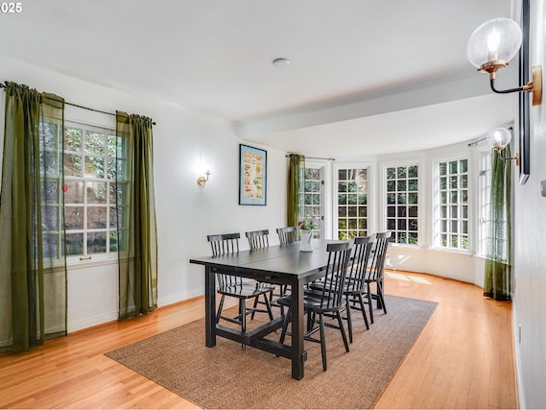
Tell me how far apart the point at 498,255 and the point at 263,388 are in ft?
12.0

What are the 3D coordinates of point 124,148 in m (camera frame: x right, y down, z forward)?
(-1.68, -0.64, 3.68)

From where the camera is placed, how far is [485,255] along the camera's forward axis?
4.73 meters

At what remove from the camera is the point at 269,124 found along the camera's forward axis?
4.76m

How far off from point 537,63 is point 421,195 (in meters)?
5.25

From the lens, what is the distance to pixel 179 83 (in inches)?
139

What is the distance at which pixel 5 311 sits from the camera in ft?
9.35

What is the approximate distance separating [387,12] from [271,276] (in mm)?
2097

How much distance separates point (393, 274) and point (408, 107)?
357cm

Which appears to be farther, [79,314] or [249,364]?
[79,314]

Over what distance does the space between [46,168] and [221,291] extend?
201 centimetres

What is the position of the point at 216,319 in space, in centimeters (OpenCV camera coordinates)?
(-53, 107, 301)

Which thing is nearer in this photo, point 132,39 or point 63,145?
point 132,39

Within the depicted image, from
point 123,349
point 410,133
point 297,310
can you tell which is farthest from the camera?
point 410,133

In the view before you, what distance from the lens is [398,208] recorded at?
6347 millimetres

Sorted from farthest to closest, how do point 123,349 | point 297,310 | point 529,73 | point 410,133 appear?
point 410,133 > point 123,349 > point 297,310 > point 529,73

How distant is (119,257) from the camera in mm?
3636

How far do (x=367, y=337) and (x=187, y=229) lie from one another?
2651mm

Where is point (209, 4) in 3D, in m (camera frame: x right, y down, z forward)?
(-0.42, -1.34, 2.15)

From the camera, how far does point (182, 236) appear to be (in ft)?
14.2

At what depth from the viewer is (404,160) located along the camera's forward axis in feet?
20.3

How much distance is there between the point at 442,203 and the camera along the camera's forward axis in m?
5.69
